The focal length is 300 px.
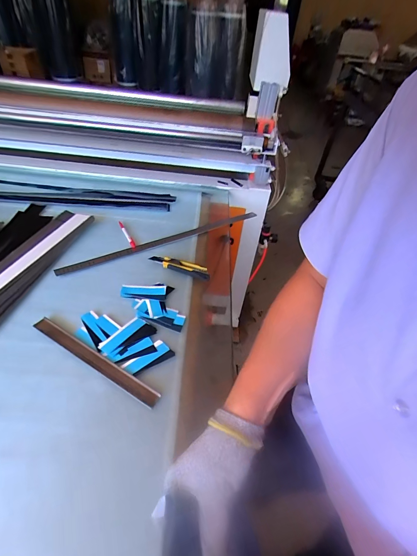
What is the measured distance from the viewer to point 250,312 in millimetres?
1732

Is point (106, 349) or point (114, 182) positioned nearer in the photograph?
point (106, 349)

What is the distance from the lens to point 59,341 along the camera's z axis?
1.891ft

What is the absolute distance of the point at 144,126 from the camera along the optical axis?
1032mm

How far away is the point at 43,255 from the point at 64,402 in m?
0.386

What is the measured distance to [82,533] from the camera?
38.7cm

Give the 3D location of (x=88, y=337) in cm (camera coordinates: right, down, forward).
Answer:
(-23.0, 11.4, 58.1)

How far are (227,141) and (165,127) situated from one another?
221 millimetres

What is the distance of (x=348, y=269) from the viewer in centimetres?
27.9

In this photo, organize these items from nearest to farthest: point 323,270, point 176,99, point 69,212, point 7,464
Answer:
point 323,270, point 7,464, point 69,212, point 176,99

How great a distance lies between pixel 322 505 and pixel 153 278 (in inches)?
23.47

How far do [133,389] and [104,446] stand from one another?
9.1cm

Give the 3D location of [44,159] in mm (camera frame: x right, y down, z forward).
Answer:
(-660, -478, 1221)

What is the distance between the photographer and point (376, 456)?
267 mm

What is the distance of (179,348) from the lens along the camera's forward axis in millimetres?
579

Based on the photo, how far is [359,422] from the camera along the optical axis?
279 mm

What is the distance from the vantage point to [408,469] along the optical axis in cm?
23.2

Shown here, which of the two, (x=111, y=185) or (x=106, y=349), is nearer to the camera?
(x=106, y=349)

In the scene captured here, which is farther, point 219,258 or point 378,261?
point 219,258

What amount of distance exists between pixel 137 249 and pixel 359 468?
0.670 meters

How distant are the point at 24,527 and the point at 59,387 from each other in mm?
185

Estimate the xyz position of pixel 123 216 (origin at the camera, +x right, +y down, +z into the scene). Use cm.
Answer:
(-27.4, -19.8, 97.9)

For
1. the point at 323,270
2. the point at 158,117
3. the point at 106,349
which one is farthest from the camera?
the point at 158,117
